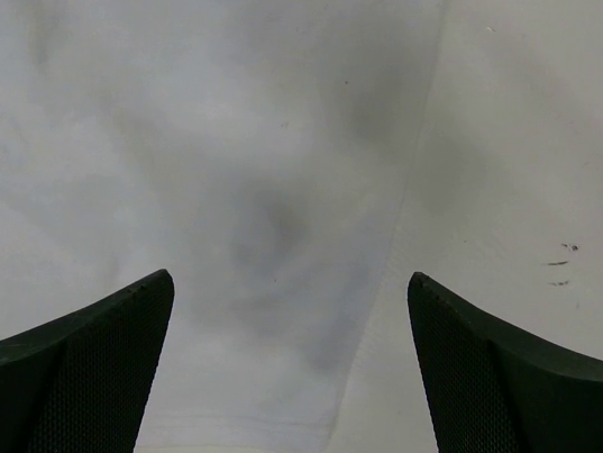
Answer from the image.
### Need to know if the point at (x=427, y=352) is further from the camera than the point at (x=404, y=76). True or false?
false

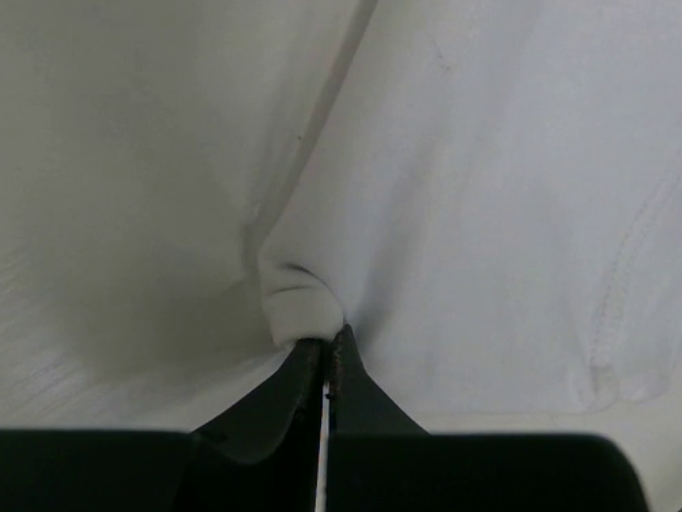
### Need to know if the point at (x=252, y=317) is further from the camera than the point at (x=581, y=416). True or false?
false

